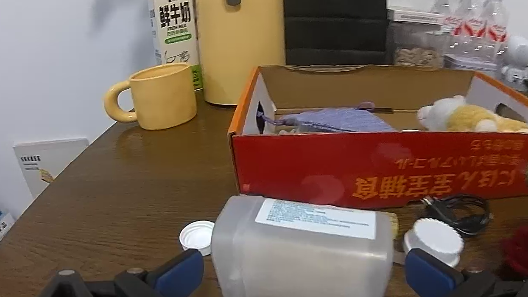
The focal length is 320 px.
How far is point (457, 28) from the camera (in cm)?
58.1
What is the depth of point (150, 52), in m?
0.670
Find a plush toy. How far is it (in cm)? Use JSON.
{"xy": [449, 114], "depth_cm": 27.9}
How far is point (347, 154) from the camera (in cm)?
21.9
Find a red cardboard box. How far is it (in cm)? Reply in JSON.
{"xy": [350, 170], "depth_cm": 22.7}
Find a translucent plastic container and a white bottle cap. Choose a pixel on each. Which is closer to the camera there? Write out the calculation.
Translucent plastic container: pixel (281, 261), depth ≈ 13.5 cm
White bottle cap: pixel (434, 237), depth ≈ 19.0 cm
Compare the depths: 13.5 < 19.0
Answer: translucent plastic container
